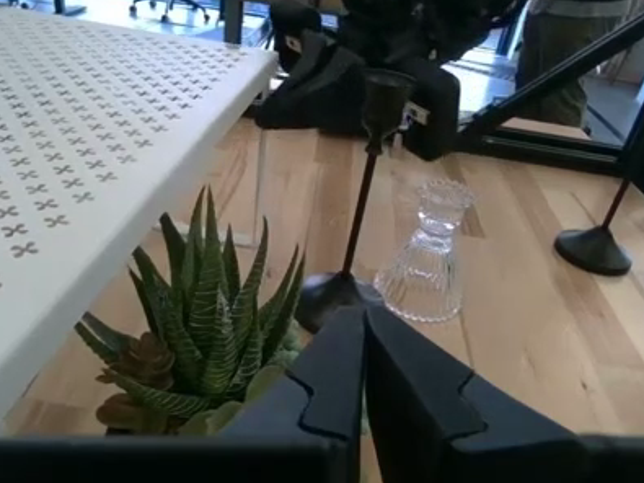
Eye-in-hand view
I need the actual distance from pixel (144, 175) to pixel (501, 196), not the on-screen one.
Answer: 52.7 cm
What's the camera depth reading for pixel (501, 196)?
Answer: 64.4 cm
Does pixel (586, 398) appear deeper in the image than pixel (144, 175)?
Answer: yes
